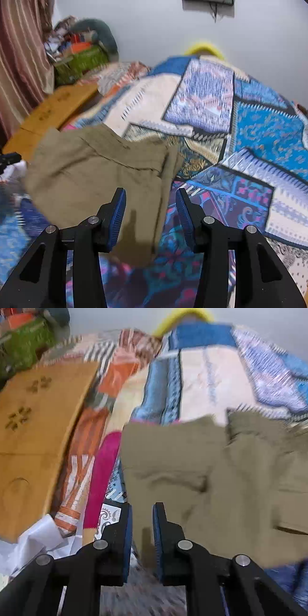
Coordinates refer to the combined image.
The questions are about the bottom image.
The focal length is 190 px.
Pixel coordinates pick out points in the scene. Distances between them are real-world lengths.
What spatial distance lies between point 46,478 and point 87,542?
0.15 m

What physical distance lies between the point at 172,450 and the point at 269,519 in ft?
0.42

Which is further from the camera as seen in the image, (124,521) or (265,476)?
(265,476)

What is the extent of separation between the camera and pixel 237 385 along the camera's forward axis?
0.36m

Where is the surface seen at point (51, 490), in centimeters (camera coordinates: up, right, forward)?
(-4.6, -16.5, 26.7)

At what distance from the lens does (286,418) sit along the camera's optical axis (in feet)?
1.08

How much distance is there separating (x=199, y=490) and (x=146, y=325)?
1351 mm

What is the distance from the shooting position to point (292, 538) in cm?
13.9

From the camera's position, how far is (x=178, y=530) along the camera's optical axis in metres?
0.09

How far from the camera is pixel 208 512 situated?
0.524 ft

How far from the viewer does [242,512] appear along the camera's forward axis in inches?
6.11

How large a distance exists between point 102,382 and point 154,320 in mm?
901

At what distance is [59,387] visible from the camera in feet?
1.38

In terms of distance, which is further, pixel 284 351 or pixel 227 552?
pixel 284 351

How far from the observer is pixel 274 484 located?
0.554ft

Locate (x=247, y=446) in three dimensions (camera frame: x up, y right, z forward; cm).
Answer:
(1.8, 10.8, 19.5)

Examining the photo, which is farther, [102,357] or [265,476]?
[102,357]
